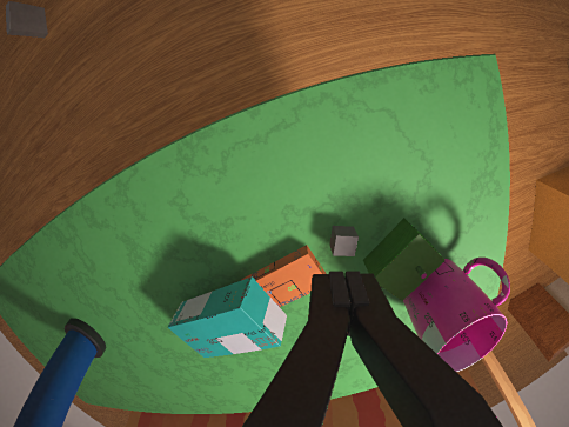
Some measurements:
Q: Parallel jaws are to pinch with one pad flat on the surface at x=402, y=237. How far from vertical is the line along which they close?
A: 90°.
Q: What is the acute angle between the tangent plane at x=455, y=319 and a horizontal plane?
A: 90°.
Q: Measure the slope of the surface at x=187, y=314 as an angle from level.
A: 90°.
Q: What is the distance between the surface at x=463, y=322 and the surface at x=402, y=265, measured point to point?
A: 9 centimeters.
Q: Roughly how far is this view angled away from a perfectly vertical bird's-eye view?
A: 23°.
